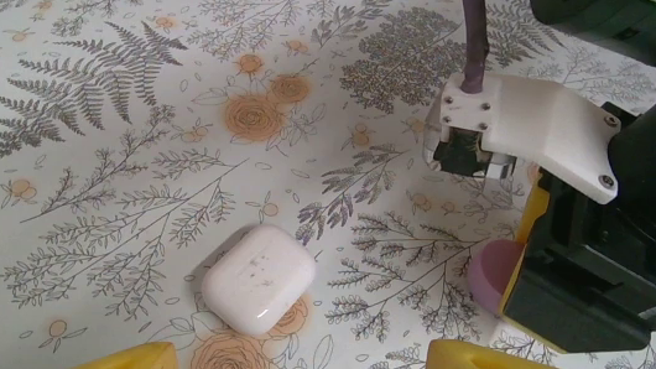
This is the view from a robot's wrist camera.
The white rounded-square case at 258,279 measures 6 cm across.
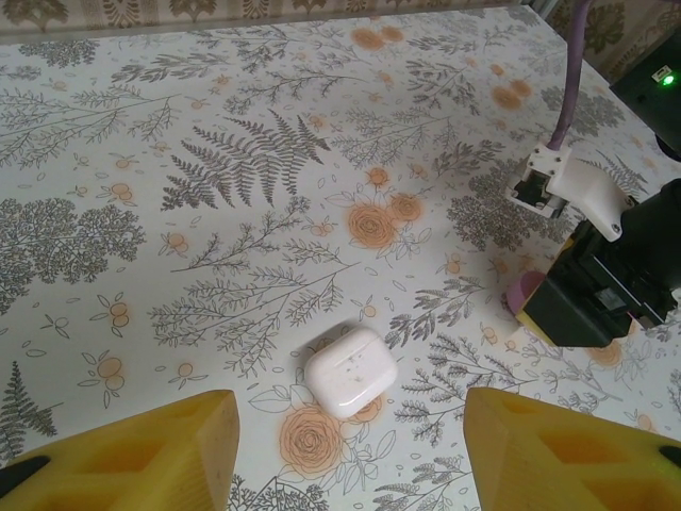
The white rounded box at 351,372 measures 6 cm across.
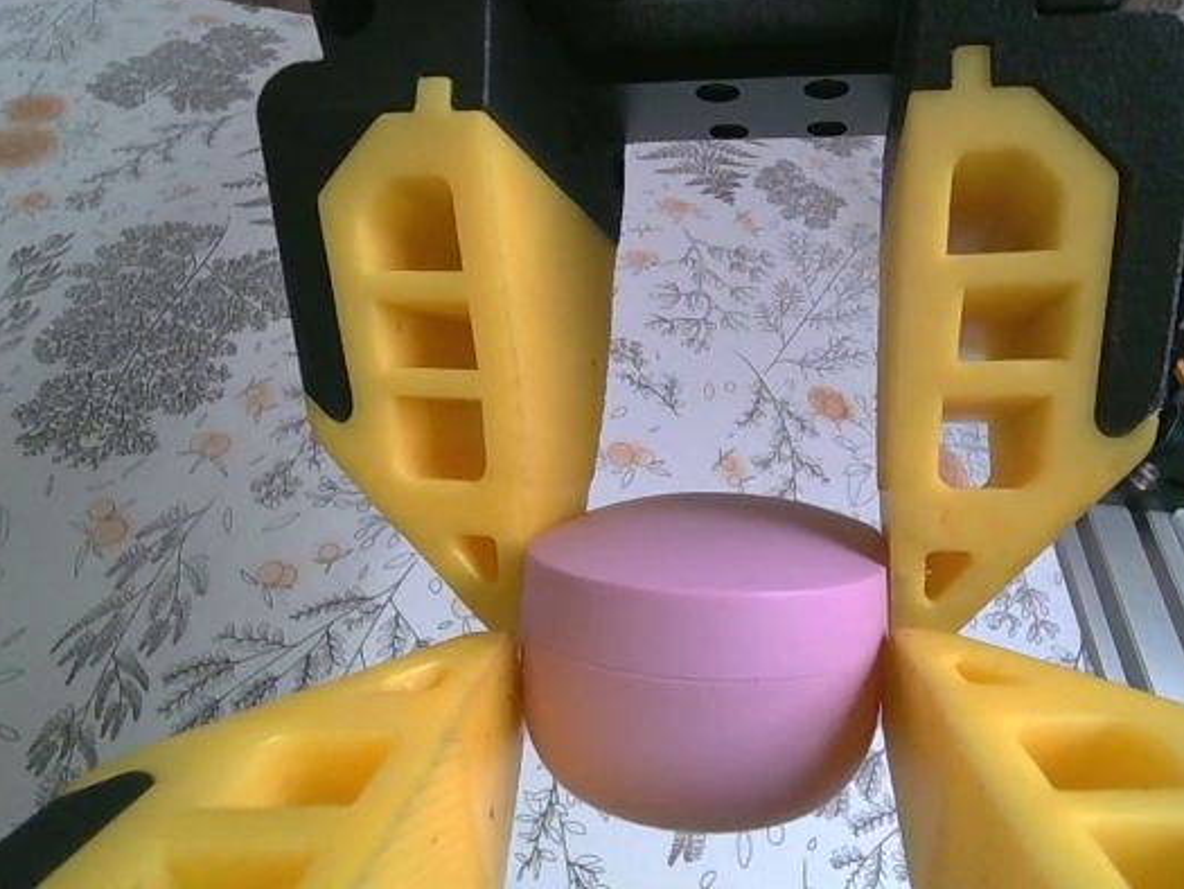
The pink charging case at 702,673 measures 4 cm across.
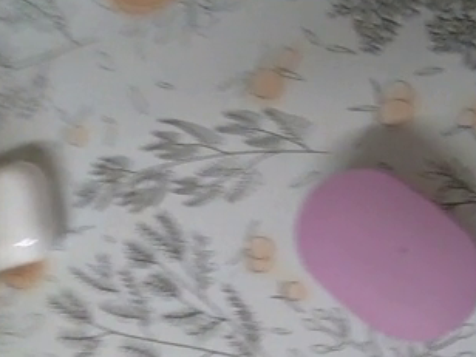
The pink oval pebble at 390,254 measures 4 cm across.
